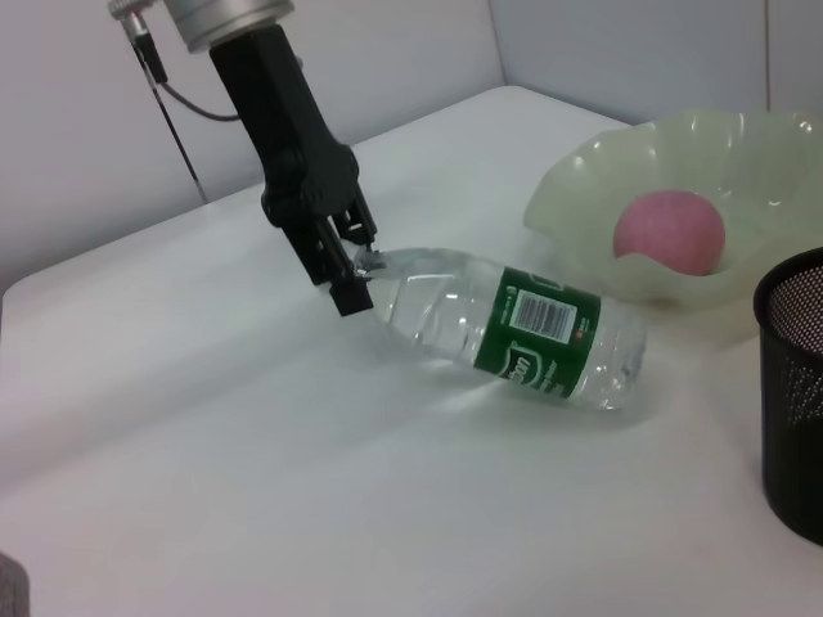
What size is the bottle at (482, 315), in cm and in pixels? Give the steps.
Real size ≈ 15.2 cm
Edge pixels: (370, 280), (639, 366)
Size in pixels = √((639 - 370)² + (366 - 280)²) = 282 px
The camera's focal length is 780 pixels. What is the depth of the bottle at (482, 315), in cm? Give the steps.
Depth = focal length · real size / size in pixels = 780 · 15.2 / 282 = 42.0 cm
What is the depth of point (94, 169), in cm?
82.2
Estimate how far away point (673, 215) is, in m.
0.482
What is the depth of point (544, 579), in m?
0.356
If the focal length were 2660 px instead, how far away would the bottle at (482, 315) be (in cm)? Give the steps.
Depth = focal length · real size / size in pixels = 2660 · 15.2 / 282 = 143.4 cm
